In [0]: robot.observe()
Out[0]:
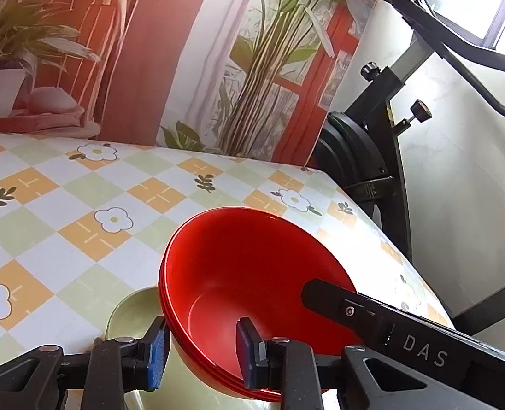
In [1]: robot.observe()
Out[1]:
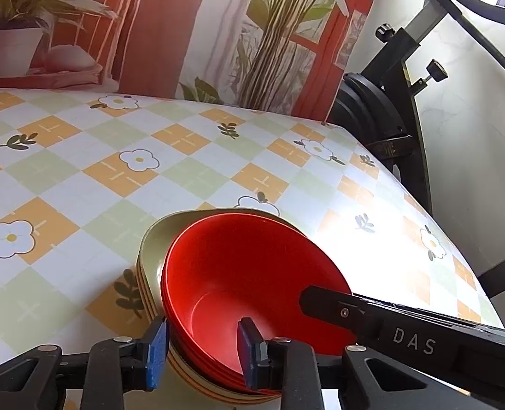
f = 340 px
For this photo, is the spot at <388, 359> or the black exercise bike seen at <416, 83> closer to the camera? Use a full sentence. Comparing how far the spot at <388, 359> and the black exercise bike seen at <416, 83> are from the camera, the nearer is the spot at <388, 359>.
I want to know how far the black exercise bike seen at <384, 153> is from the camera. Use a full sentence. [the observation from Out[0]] From where the picture was taken, the black exercise bike seen at <384, 153> is about 82.2cm away.
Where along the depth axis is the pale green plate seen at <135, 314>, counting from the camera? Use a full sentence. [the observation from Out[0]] Along the camera's viewing axis, the pale green plate seen at <135, 314> is 23.8cm out.
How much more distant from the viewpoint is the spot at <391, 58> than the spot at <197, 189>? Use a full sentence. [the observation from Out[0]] Measured from the camera, the spot at <391, 58> sits behind the spot at <197, 189> by 57.8cm.
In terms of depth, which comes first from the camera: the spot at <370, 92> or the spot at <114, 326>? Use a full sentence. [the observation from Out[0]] Looking at the spot at <370, 92> and the spot at <114, 326>, what sits nearer the lens is the spot at <114, 326>.
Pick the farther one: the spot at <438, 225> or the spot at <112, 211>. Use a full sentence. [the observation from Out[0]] Between the spot at <438, 225> and the spot at <112, 211>, the one lying at greater depth is the spot at <438, 225>.
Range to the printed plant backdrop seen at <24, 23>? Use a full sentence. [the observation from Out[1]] The camera is separated from the printed plant backdrop seen at <24, 23> by 39.7cm.
